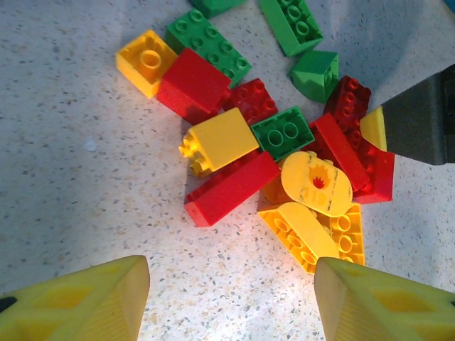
Q: What planar nudge makes the fingers point straight at the yellow lego seen at x=146, y=58? Answer in a sentence.
A: Move 59 millimetres to the left and 55 millimetres up to align with the yellow lego seen at x=146, y=58.
Q: The rounded yellow flame-printed brick seen at x=313, y=182: nearer than 300 millimetres to the end effector's fingertips?
A: Yes
Q: How far in the gripper's pointing direction does the green brick seen at x=192, y=31 lie beyond the fingertips? Tell me briefly.
A: Looks like 161 millimetres.
Q: What lateral offset do the fingertips have to make up to be aligned with the green brick seen at x=192, y=31? Tell me briefly.
A: Close to 30 millimetres to the left.
Q: Please estimate how far the yellow lego seen at x=146, y=58 lies ahead of the gripper tips along its pointing axis. Tell me briefly.
A: Approx. 133 millimetres.
